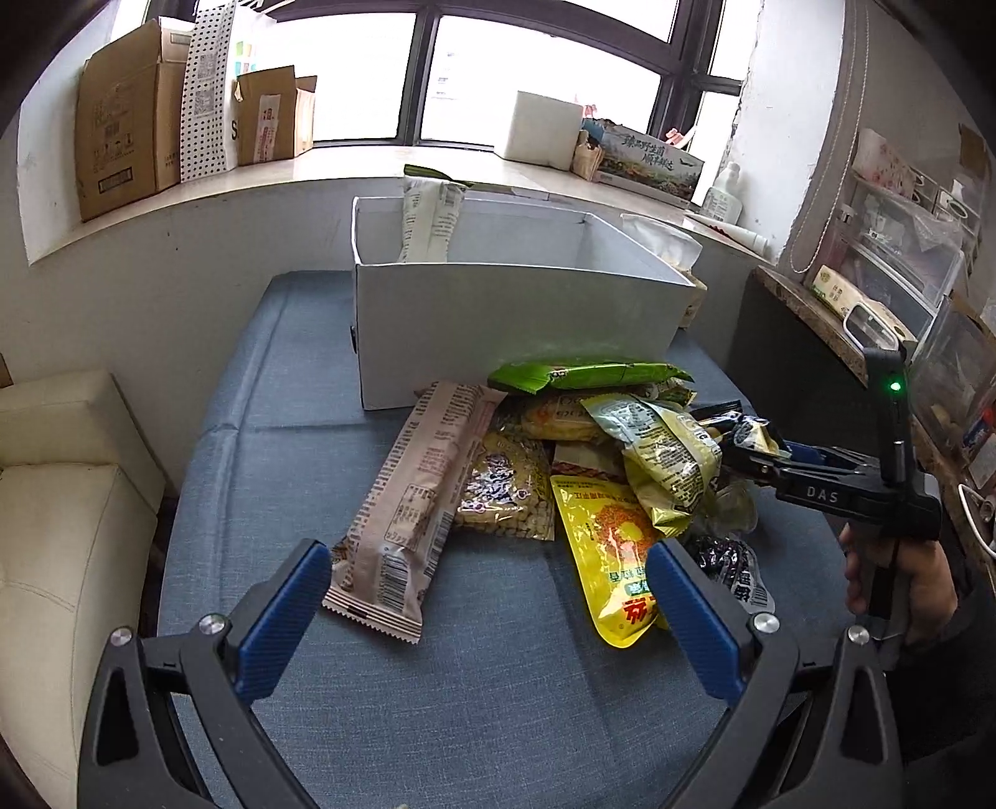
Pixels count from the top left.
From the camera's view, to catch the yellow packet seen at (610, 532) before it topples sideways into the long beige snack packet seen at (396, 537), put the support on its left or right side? left
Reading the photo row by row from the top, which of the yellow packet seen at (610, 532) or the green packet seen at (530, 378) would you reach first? the green packet
